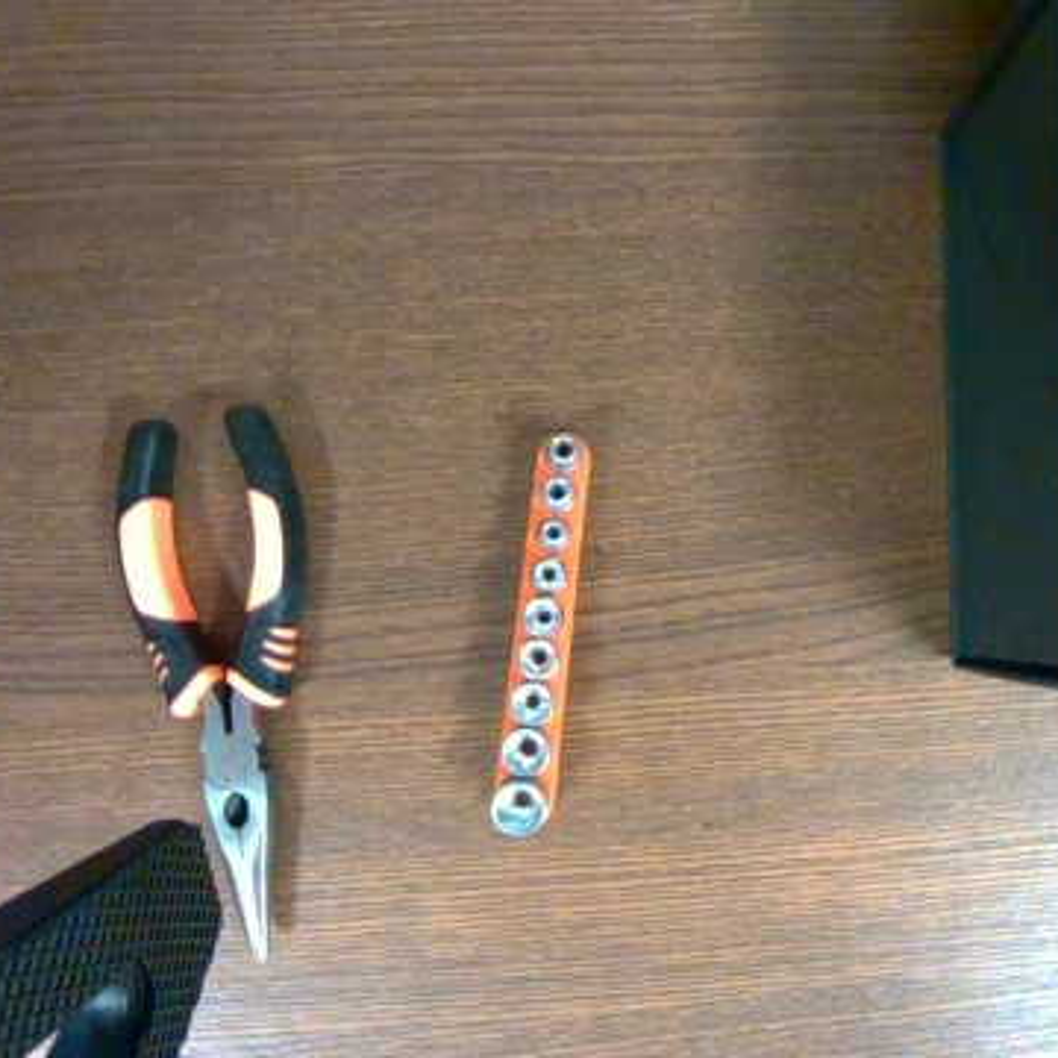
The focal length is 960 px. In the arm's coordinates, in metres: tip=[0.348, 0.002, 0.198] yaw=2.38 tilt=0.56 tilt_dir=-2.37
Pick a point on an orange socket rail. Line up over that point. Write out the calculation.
Orange socket rail: pixel (559, 498)
Going straight down, the gripper lands at: (649, 707)
Offset right in the picture ≈ -0.029 m
Offset up in the picture ≈ 0.065 m
Picture right, in the arm's axes = (cos(yaw), sin(yaw)) = (cos(2.38), sin(2.38)) = (-0.724, 0.690)
Picture up, in the arm's axes = (-sin(yaw), cos(yaw)) = (-0.690, -0.724)
Move = offset right × picture right + offset up × picture up = -0.029 × (-0.724, 0.690) + 0.065 × (-0.690, -0.724) = (-0.024, -0.067) m
Goal = tip + move = (0.348, 0.002) + (-0.024, -0.067) = (0.324, -0.065) m
Length of the move = √((-0.024)² + (-0.067)²) = 0.071 m
Already lined up (within 0.02 m)? 0.071 ≥ 0.02, so no
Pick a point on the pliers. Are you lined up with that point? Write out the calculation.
Pliers: pixel (213, 689)
Going straight down, the gripper lands at: (649, 707)
Offset right in the picture ≈ -0.130 m
Offset up in the picture ≈ 0.006 m
Picture right, in the arm's axes = (cos(yaw), sin(yaw)) = (cos(2.38), sin(2.38)) = (-0.724, 0.690)
Picture up, in the arm's axes = (-sin(yaw), cos(yaw)) = (-0.690, -0.724)
Move = offset right × picture right + offset up × picture up = -0.130 × (-0.724, 0.690) + 0.006 × (-0.690, -0.724) = (0.090, -0.094) m
Goal = tip + move = (0.348, 0.002) + (0.090, -0.094) = (0.438, -0.092) m
Length of the move = √(0.090² + (-0.094)²) = 0.130 m
Lined up (within 0.02 m)? 0.130 ≥ 0.02, so no
